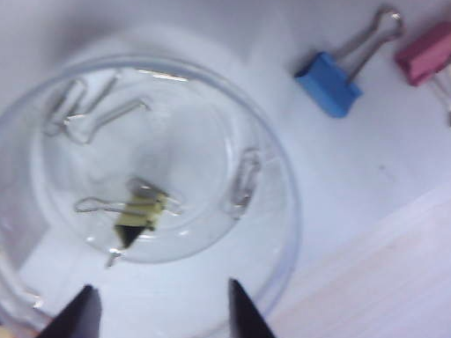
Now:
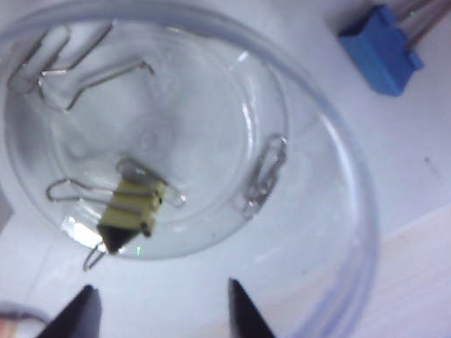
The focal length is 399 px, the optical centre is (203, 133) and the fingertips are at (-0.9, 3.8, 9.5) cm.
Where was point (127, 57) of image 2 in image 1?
[129, 100]
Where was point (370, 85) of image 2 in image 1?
[322, 111]
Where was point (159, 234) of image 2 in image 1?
[165, 238]
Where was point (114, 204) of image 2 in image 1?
[126, 211]
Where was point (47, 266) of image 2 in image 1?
[76, 267]
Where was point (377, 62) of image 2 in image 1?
[324, 94]
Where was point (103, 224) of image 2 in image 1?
[118, 224]
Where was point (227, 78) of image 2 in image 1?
[207, 109]
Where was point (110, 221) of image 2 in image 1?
[123, 221]
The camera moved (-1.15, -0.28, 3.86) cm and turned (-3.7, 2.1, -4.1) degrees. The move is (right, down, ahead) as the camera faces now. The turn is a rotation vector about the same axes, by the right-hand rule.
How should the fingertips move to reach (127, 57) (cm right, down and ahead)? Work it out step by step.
Match in image 1: (129, 100)
Lens distortion: small
Corrected for the turn = (129, 100) rotated by (3.7, -2.1, 4.1) degrees = (117, 68)
Disparity in y = 68 − 57 = 11 px
Pixels from centre = 68 − 133 = -65 px
Depth = (focal length × move down − pixels from centre × move ahead) ÷ disparity = (399 × (-0.28) − (-65) × 3.86) ÷ 11 = (-111.72 − (-250.9)) ÷ 11 = 139.18 ÷ 11 = 12.7 cm
Right of the camera = (x − centre x) × depth ÷ focal length = (127 − 203) × 12.7 ÷ 399 = -2.4 cm
Down from the camera = (y − centre y) × depth ÷ focal length = (57 − 133) × 12.7 ÷ 399 = -2.4 cm
Offset = (right, down, depth) − fingertips = (-2.4, -2.4, 12.7) − (-0.9, 3.8, 9.5) = (-1.5, -6.2, 3.2) cm
Between the fingers? no
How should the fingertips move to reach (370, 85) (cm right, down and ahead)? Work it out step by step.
Match in image 1: (322, 111)
Lens distortion: small
Corrected for the turn = (322, 111) rotated by (3.7, -2.1, 4.1) degrees = (309, 93)
Disparity in x = 309 − 370 = -61 px
Pixels from centre = 309 − 203 = 106 px
Depth = (focal length × move right − pixels from centre × move ahead) ÷ disparity = (399 × (-1.15) − 106 × 3.86) ÷ (-61) = (-458.85 − 409.16) ÷ (-61) = -868.01 ÷ (-61) = 14.2 cm
Right of the camera = (x − centre x) × depth ÷ focal length = (370 − 203) × 14.2 ÷ 399 = 5.9 cm
Down from the camera = (y − centre y) × depth ÷ focal length = (85 − 133) × 14.2 ÷ 399 = -1.7 cm
Offset = (right, down, depth) − fingertips = (5.9, -1.7, 14.2) − (-0.9, 3.8, 9.5) = (6.8, -5.5, 4.7) cm
Between the fingers? no
